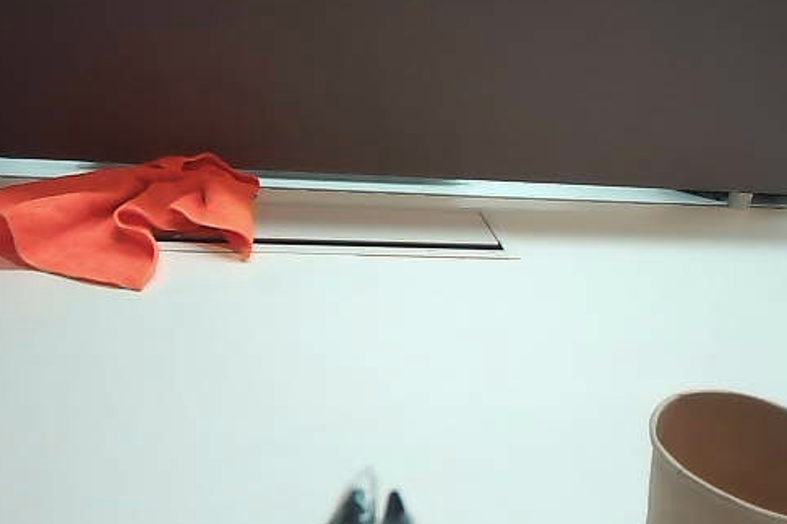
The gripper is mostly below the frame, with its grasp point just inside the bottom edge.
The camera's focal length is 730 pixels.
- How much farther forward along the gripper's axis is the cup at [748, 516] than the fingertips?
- Approximately 0.101 m.
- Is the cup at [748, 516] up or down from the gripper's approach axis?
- Down.
